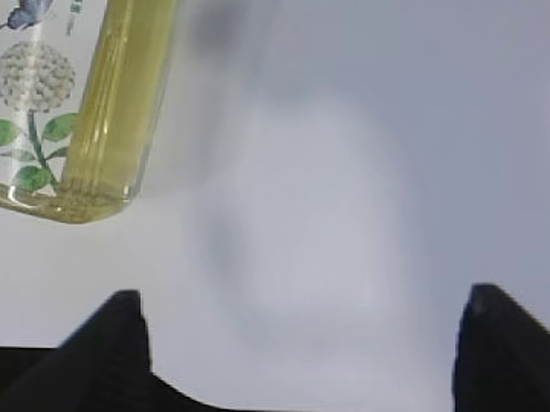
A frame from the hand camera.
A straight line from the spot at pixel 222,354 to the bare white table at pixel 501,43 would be 18 centimetres long.
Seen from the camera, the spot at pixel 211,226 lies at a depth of 33 centimetres.
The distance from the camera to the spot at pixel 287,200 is 32 centimetres.
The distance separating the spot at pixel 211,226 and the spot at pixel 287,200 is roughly 4 centimetres.
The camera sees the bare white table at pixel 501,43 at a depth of 30 centimetres.
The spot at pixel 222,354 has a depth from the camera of 33 centimetres.
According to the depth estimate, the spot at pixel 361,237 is 32 centimetres from the camera.
